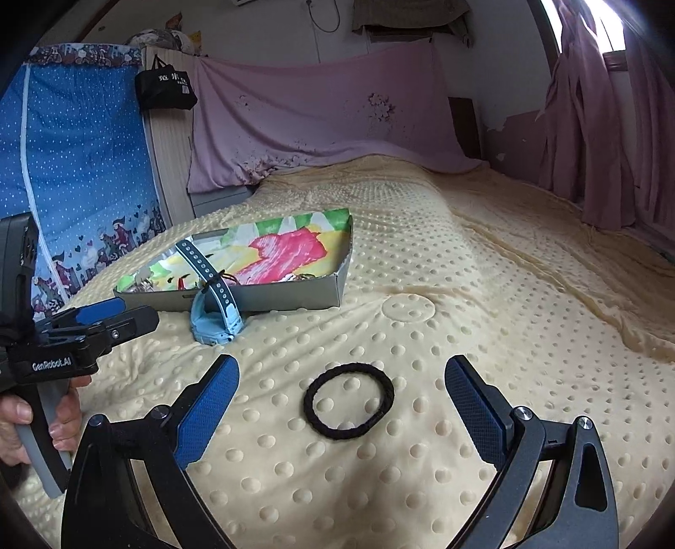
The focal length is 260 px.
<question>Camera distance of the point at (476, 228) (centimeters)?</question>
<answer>55 centimeters</answer>
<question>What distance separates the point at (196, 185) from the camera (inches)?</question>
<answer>53 inches</answer>
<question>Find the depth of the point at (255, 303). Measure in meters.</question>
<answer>0.25 meters</answer>
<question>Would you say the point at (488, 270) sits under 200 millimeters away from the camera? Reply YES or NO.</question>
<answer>NO</answer>
